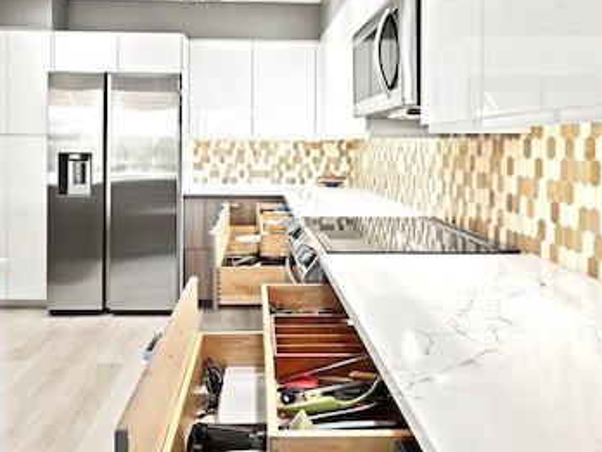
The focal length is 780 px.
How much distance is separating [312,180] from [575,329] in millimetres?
5532

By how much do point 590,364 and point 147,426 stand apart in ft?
2.17

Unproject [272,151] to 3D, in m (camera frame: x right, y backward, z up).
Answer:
(-0.25, -6.85, 0.64)

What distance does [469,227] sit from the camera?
2901 millimetres

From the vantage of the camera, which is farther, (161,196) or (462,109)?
(161,196)

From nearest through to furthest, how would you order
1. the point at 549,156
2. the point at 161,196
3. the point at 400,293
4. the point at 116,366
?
the point at 400,293
the point at 549,156
the point at 116,366
the point at 161,196

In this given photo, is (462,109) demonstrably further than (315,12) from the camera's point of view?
No

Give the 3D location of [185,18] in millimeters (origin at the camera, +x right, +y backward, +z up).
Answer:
(-962, -6624, 1721)

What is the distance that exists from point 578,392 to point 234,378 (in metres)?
1.20

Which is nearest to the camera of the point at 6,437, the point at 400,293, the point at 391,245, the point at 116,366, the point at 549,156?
the point at 400,293

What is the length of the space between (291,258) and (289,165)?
119 inches

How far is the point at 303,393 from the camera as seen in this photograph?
5.45ft

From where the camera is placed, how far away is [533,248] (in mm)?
2272

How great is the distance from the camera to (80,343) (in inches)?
195

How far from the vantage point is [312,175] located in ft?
22.5

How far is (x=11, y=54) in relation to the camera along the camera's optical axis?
5.97 meters

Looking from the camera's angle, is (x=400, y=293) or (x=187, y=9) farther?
(x=187, y=9)

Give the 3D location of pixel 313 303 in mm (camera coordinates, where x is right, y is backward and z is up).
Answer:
(40, -2480, -247)

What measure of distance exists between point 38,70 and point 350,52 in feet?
9.24

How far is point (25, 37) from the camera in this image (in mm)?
5996

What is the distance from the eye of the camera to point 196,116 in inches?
256

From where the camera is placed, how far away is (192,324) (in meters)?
1.97

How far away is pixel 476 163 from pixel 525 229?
534 millimetres
